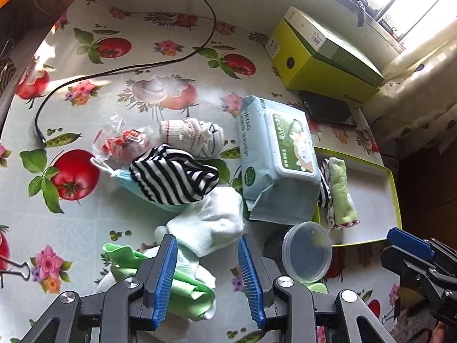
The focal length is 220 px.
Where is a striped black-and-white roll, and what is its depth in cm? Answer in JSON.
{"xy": [168, 175], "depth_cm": 22.0}
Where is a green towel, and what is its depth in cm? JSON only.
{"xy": [192, 298], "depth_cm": 16.0}
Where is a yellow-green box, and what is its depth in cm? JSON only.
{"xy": [300, 71], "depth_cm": 34.5}
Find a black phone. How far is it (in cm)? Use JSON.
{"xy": [326, 110], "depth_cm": 39.5}
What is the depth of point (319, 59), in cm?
31.1
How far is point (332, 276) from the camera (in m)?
0.279
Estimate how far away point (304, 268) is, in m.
0.209
